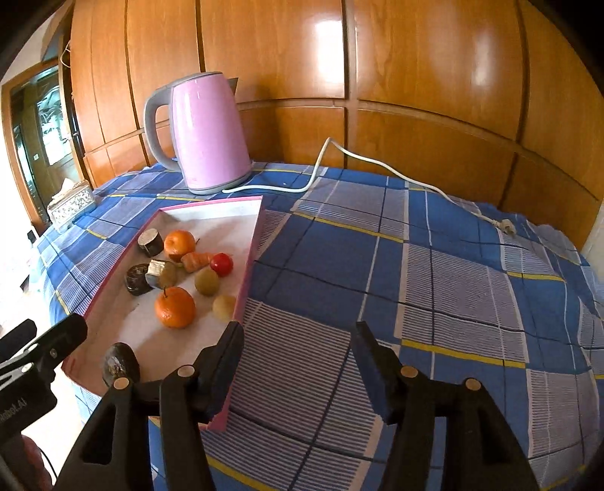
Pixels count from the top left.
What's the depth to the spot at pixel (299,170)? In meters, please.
0.464 m
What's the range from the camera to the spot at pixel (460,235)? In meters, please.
0.298 m
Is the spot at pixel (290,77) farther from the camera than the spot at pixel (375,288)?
Yes
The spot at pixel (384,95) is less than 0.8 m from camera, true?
Yes
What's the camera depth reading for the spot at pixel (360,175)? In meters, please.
0.439 m
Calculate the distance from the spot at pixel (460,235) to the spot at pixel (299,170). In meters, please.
0.337 m
